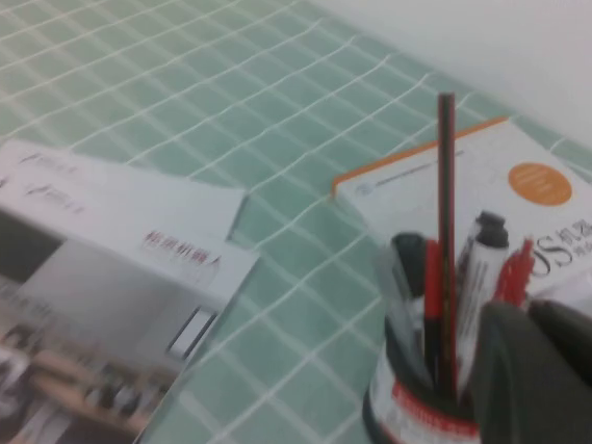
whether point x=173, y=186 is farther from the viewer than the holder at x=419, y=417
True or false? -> true
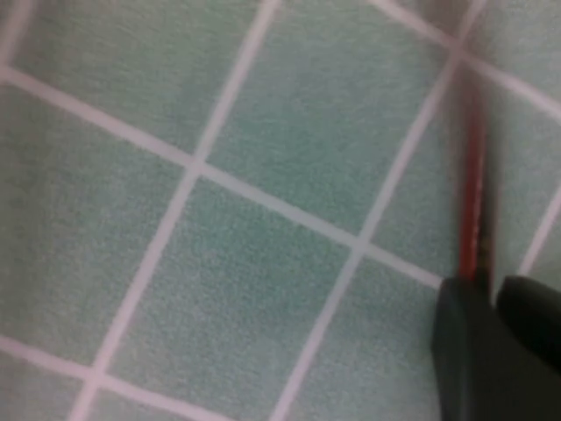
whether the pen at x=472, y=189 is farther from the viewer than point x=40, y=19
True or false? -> true
